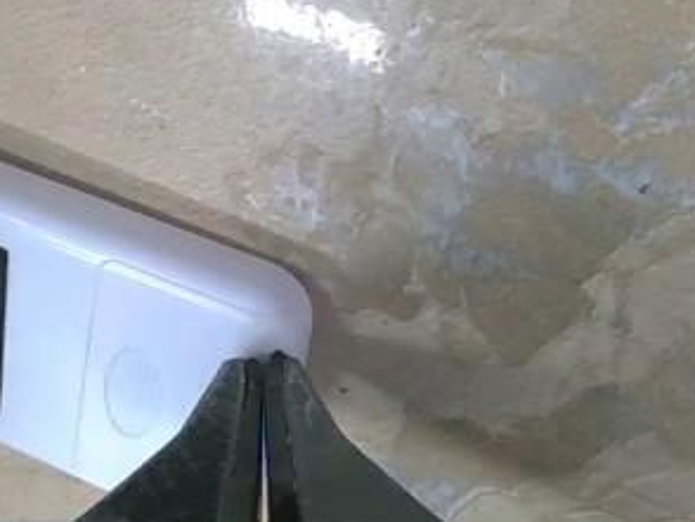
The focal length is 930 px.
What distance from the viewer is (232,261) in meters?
0.15

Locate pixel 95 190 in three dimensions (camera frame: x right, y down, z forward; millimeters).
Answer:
(-45, -13, 165)

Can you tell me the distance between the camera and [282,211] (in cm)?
15.5

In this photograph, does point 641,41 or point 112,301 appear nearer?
point 641,41

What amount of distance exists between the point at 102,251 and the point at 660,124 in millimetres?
86

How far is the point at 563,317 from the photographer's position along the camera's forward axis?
14.6 cm

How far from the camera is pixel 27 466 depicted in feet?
0.66

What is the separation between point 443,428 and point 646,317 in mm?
40

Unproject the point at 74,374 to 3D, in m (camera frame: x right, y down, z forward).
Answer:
(-0.048, 0.020, 0.159)

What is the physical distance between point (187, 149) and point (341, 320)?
0.04m

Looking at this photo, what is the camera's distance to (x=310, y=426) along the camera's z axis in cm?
11.0

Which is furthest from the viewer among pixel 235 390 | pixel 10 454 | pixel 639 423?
pixel 10 454

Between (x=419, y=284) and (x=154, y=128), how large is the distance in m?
0.05

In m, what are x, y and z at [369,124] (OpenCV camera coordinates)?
(0.003, -0.021, 0.143)

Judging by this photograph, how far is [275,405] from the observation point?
12.0 centimetres

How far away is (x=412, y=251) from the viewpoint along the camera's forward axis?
0.15 meters

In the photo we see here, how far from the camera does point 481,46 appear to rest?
134mm

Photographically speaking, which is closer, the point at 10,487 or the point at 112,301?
the point at 112,301

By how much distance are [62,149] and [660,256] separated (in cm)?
10.1

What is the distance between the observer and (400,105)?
0.462ft

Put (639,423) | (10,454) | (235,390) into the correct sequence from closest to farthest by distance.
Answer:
(235,390) < (639,423) < (10,454)

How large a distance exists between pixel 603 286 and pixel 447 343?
0.088 ft
